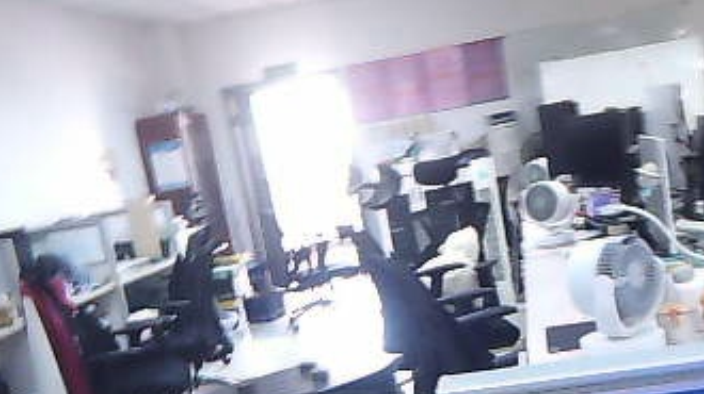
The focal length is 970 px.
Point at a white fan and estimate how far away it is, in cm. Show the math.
Location: (619, 280)
Endpoints: (571, 293), (666, 291)
Apparent span = sqrt((666 - 571)^2 + (293 - 291)^2) = 95 px
Physical span ≈ 22.9 cm
Depth = focal length * physical span / apparent span = 970 * 22.9 / 95 = 233.8 cm
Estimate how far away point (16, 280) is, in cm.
454.7
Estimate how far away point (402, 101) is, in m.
6.635
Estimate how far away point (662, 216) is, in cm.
271.3
